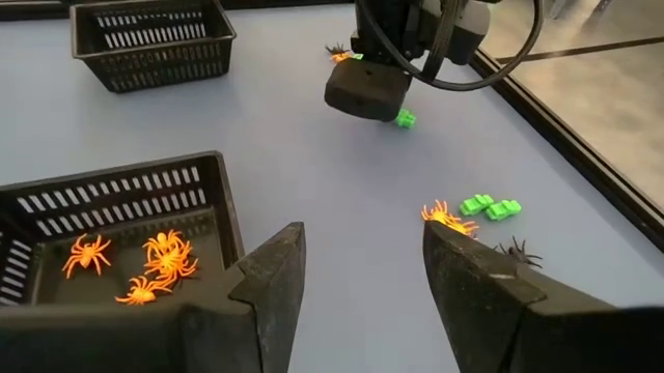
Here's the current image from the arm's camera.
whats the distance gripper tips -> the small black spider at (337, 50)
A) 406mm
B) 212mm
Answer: A
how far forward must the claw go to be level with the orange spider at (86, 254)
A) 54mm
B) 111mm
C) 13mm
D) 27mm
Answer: B
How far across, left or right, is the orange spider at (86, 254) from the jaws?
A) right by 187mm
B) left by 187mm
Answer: B
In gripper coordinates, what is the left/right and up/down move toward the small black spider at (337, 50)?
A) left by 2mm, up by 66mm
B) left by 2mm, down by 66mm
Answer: A
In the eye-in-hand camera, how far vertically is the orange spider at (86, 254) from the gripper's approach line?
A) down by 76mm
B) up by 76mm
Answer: A
